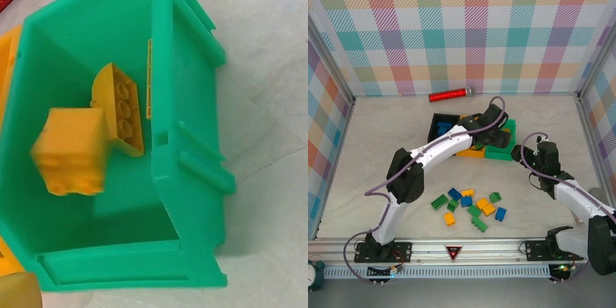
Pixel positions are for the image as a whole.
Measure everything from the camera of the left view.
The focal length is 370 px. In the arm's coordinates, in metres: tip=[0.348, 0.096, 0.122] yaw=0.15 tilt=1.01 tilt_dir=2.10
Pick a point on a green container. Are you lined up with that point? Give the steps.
Green container: pixel (185, 161)
Going straight down, the gripper lands at: (294, 307)
Offset right in the picture ≈ -0.018 m
Offset up in the picture ≈ 0.054 m
Picture right, in the arm's axes = (cos(yaw), sin(yaw)) = (cos(0.15), sin(0.15)) = (0.989, 0.149)
Picture up, in the arm's axes = (-sin(yaw), cos(yaw)) = (-0.149, 0.989)
Move = offset right * picture right + offset up * picture up = -0.018 * (0.989, 0.149) + 0.054 * (-0.149, 0.989) = (-0.026, 0.051) m
New position = tip + move = (0.348, 0.096) + (-0.026, 0.051) = (0.322, 0.147) m
Distance to move = sqrt((-0.026)^2 + 0.051^2) = 0.057 m
Lined up (within 0.02 m)? 0.057 >= 0.02, so no
